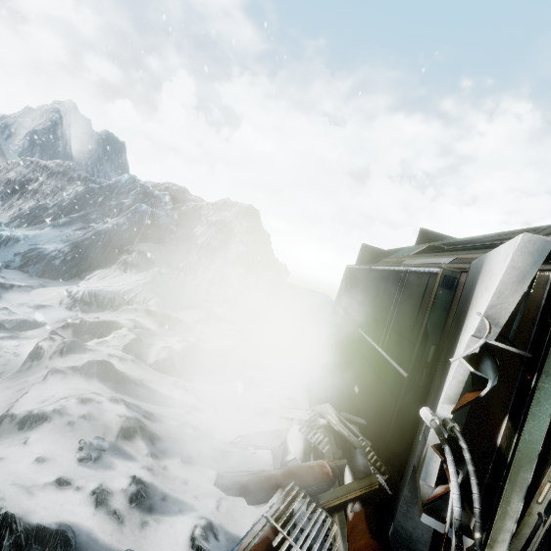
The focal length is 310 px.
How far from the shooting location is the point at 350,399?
6077 millimetres

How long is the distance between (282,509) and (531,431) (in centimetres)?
215

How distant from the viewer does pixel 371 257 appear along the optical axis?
11006 millimetres

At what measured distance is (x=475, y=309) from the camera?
2276 millimetres

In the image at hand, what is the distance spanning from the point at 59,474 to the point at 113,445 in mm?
520

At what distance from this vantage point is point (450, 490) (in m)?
2.23

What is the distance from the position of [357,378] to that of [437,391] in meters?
3.42

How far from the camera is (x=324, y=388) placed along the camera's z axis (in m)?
6.24

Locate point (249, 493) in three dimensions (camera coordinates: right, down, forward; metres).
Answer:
(-0.25, 2.15, 3.19)

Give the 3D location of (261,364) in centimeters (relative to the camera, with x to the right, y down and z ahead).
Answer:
(-31, 196, 705)

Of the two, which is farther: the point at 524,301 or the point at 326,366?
the point at 326,366

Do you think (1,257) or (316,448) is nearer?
(316,448)

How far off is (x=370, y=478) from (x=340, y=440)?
1.18 m

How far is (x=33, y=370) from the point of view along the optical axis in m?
4.85

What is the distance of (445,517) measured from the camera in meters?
2.08

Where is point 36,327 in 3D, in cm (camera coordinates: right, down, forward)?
(-542, 118, 729)

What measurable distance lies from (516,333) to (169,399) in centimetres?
450

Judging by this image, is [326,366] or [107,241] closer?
[326,366]

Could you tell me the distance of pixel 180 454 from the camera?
134 inches

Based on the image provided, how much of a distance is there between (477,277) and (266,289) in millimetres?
11620

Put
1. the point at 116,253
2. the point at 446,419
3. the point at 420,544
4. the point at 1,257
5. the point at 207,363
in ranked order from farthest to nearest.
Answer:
the point at 116,253
the point at 1,257
the point at 207,363
the point at 420,544
the point at 446,419

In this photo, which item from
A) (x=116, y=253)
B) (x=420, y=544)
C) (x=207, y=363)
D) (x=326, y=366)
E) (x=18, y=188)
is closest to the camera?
(x=420, y=544)

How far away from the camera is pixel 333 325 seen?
10.0 m
